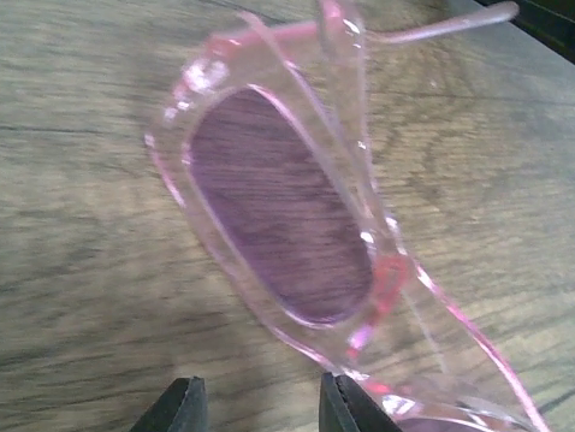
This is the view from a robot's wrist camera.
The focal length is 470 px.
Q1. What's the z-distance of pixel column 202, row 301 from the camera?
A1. Maybe 107 mm.

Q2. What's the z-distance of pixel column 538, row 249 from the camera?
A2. Maybe 178 mm.

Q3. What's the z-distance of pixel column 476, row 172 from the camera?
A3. Maybe 175 mm.

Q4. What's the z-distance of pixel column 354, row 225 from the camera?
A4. Maybe 137 mm.

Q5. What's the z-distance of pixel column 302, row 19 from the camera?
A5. Maybe 155 mm.

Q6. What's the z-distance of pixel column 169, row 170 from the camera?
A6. Maybe 113 mm.

